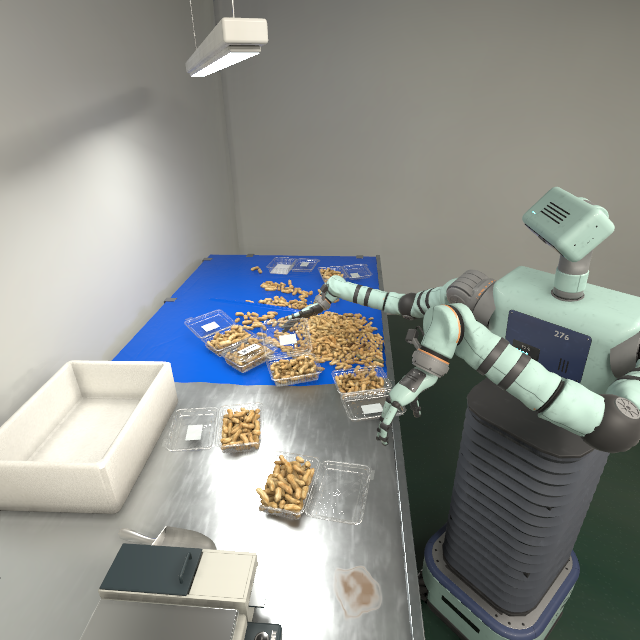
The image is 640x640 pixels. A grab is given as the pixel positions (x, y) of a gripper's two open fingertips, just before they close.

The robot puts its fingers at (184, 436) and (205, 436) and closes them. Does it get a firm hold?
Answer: Yes

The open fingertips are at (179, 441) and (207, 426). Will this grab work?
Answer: Yes

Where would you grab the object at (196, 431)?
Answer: [[183, 437], [205, 435]]

